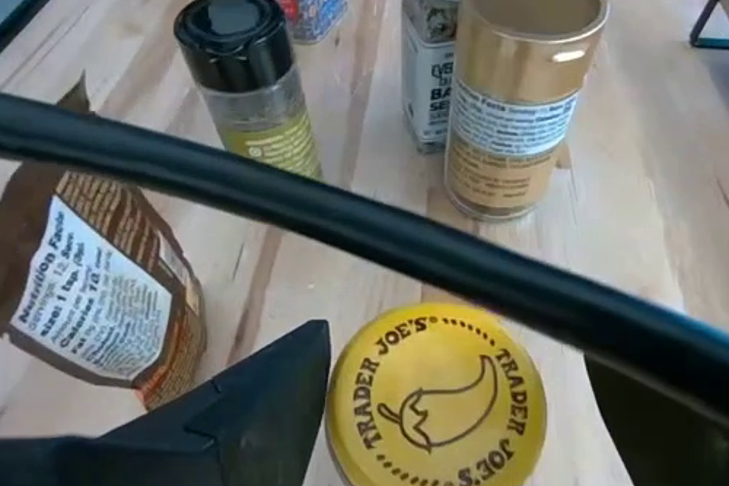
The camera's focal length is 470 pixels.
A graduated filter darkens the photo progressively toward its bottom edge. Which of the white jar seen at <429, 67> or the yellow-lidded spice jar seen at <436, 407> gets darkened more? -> the yellow-lidded spice jar
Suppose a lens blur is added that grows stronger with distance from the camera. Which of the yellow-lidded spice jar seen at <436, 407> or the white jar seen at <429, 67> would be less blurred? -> the yellow-lidded spice jar
